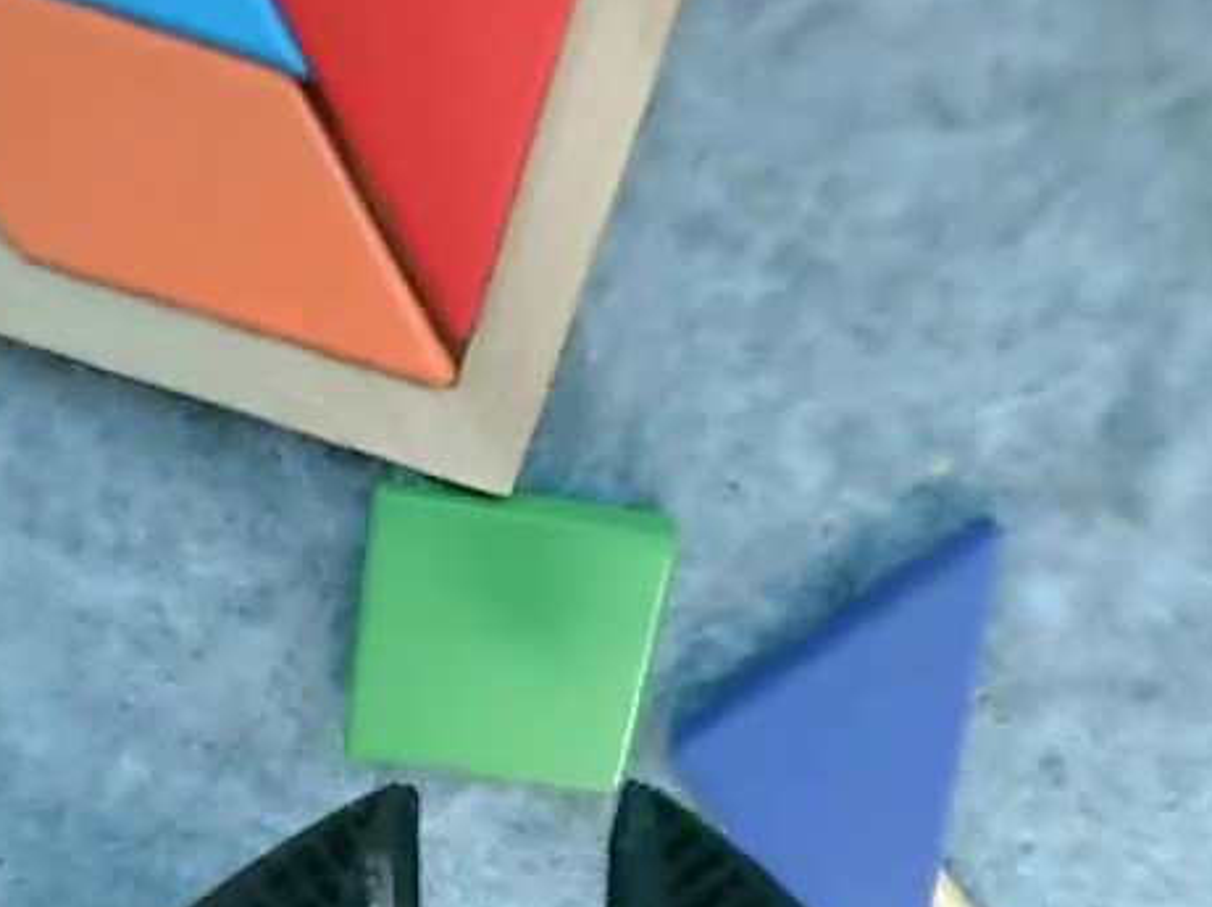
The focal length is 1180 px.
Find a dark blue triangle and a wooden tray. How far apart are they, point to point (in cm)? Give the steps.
Dark blue triangle: pixel (853, 732), depth ~ 14.3 cm
Wooden tray: pixel (550, 316), depth ~ 12.4 cm
Gap across the image ~ 5.9 cm
Depth gap = 14.3 - 12.4 = 1.9 cm
Straight-line distance = sqrt(gap across the image**2 + depth gap**2) = sqrt(5.9**2 + 1.9**2) = 6.2 cm
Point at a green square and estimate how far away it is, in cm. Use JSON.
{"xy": [511, 627], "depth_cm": 13.8}
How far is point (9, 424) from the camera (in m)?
0.140
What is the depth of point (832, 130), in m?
0.124
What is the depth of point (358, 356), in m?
0.126
